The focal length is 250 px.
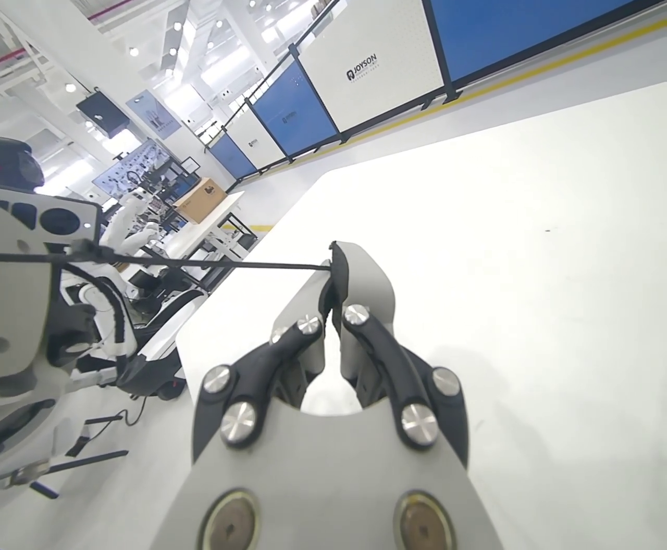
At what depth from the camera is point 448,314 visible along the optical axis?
218mm

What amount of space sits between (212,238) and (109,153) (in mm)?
4734

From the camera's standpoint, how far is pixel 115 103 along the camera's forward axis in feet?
12.352

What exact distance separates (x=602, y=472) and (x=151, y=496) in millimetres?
1856

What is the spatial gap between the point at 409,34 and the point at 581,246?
2469mm

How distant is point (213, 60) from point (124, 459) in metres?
5.995

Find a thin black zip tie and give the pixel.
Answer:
[209, 263]

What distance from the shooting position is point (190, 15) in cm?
407.2

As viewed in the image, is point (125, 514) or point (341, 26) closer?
point (125, 514)

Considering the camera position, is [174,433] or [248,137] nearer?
[174,433]

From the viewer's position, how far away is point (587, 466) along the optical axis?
0.123 metres

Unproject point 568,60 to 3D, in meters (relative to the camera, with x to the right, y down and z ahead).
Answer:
(1.415, -1.250, 1.450)

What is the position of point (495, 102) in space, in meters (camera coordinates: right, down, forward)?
(1.070, -1.094, 1.612)

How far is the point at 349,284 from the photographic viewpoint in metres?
0.099

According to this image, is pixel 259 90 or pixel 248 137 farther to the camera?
pixel 248 137

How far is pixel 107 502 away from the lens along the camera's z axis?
1306 mm

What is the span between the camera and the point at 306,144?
3.296 meters

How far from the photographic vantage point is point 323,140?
3114 mm
